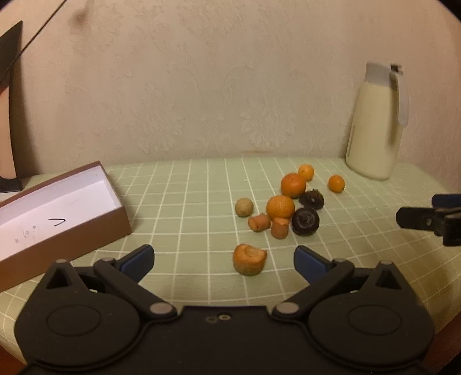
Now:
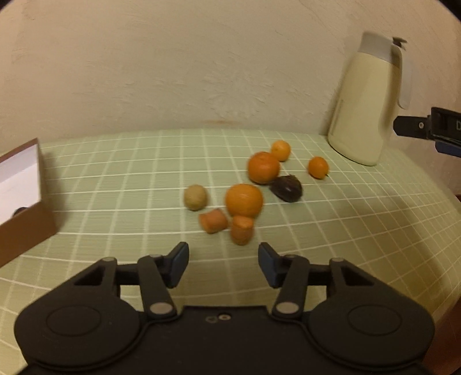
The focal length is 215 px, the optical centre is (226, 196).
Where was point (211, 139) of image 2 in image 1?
[250, 165]
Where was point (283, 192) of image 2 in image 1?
[309, 202]
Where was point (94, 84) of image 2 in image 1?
[147, 118]
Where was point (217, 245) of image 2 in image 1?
[263, 240]
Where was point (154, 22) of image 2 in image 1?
[196, 68]
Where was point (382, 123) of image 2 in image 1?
[388, 142]
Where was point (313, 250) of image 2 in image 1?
[333, 243]
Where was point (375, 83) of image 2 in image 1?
[379, 108]
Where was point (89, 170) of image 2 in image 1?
[151, 189]
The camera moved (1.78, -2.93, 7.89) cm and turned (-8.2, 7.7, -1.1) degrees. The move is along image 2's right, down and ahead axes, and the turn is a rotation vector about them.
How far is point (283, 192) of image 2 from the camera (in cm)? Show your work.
Match in image 1: (309, 202)
Lens distortion: too large to triangulate
Depth ~ 24.8 cm
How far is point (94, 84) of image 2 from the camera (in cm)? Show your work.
Match in image 1: (147, 118)
Lens distortion: too large to triangulate
Depth ~ 30.6 cm
